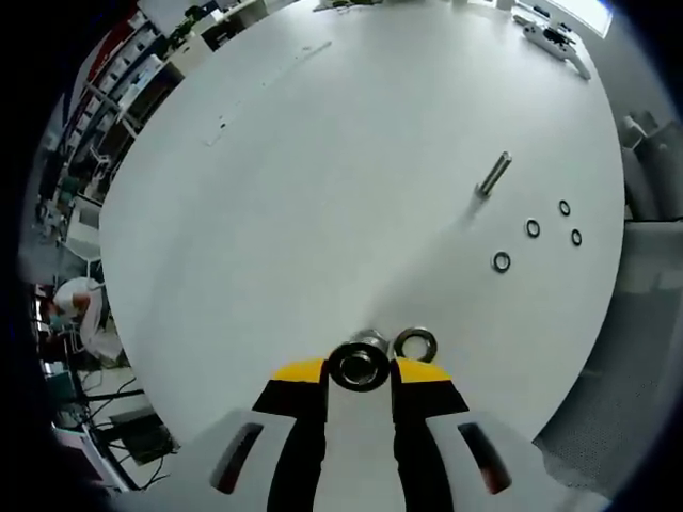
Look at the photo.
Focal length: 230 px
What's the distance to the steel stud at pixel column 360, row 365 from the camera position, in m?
approx. 0.11 m
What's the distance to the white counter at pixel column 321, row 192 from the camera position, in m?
approx. 0.22 m
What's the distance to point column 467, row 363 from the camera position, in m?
approx. 0.17 m
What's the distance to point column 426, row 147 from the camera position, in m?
approx. 0.20 m
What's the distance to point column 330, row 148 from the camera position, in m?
approx. 0.22 m
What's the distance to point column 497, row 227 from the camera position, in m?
approx. 0.18 m
